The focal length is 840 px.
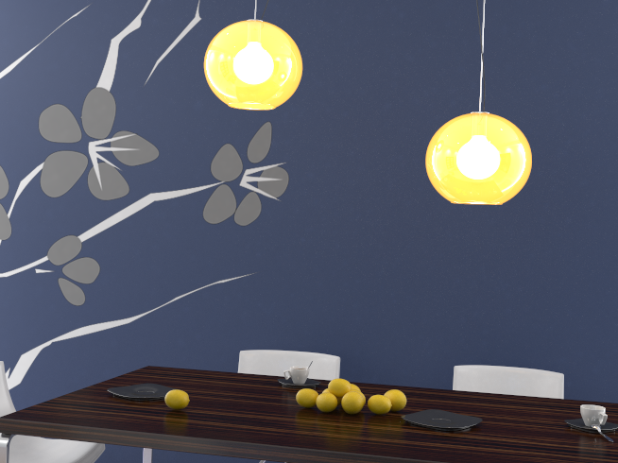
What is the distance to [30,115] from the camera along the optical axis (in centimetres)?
498

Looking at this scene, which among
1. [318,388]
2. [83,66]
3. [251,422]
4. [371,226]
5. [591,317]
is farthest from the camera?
[83,66]

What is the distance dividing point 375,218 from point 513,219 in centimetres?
72

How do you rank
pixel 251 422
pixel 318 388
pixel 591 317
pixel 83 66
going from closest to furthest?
pixel 251 422 → pixel 318 388 → pixel 591 317 → pixel 83 66

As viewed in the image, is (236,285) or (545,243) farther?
(236,285)

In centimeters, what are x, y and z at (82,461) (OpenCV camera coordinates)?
(-90, 91, 333)

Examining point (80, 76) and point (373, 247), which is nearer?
point (373, 247)

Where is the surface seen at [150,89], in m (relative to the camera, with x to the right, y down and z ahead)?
(-0.90, -0.81, 4.80)

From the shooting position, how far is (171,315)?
4.75m

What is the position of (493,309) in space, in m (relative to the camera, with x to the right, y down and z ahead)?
(0.96, 0.40, 4.33)

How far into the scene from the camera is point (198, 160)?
4.72 metres

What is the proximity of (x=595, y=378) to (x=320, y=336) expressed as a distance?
1.43 metres

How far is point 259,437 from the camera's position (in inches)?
99.3

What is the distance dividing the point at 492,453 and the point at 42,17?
3.81 metres

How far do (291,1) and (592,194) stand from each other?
1.91 metres

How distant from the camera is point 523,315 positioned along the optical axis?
4298mm

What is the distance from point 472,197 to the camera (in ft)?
9.07

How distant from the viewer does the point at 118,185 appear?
15.9 feet

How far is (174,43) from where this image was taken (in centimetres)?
477

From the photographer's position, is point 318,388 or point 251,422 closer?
point 251,422

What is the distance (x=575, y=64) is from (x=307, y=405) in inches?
93.8

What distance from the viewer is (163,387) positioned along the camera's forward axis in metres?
3.17

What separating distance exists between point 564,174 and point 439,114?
0.71 meters
